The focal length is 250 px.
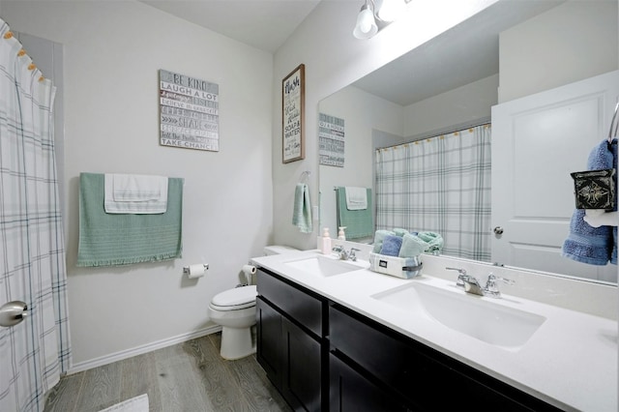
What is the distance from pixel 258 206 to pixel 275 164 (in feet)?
1.47

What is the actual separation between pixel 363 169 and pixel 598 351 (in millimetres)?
1202

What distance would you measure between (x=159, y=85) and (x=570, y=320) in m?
2.64

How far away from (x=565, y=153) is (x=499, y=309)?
22.0 inches

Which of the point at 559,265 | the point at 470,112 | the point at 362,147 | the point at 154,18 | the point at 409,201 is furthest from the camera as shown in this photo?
the point at 154,18

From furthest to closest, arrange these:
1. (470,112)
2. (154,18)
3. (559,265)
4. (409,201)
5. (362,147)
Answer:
(154,18) > (362,147) > (409,201) > (470,112) > (559,265)

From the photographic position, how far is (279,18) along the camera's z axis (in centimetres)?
203

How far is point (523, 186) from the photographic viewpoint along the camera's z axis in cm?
91

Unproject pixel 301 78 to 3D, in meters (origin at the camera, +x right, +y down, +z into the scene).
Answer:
(-0.07, -1.06, 2.06)

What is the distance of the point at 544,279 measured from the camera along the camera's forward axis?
2.81 feet

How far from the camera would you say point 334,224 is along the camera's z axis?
181 centimetres

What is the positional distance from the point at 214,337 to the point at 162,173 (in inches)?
56.9

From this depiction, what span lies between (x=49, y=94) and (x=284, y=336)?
75.5 inches

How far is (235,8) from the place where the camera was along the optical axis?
6.25 ft

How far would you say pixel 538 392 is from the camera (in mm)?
468

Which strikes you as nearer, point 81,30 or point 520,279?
point 520,279

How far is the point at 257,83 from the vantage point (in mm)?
2408

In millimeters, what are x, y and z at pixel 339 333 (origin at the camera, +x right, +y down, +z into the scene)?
(115, 480, 929)

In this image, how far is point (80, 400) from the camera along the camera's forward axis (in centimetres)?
144

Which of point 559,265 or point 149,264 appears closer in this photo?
point 559,265

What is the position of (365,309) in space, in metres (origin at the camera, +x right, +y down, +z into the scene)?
(0.19, 0.35, 0.83)

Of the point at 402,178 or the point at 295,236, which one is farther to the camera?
the point at 295,236

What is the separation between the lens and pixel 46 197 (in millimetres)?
1365
